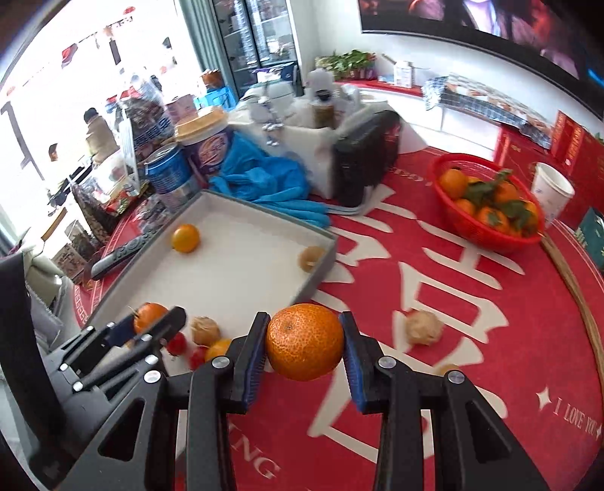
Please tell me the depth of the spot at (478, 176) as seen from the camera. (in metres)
approximately 0.249 m
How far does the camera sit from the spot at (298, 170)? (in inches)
approximately 10.4 in
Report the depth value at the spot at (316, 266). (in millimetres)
approximately 193 mm
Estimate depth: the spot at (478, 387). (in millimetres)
approximately 133 mm
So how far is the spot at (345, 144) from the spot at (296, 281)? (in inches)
approximately 5.9 in
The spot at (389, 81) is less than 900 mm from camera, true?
no
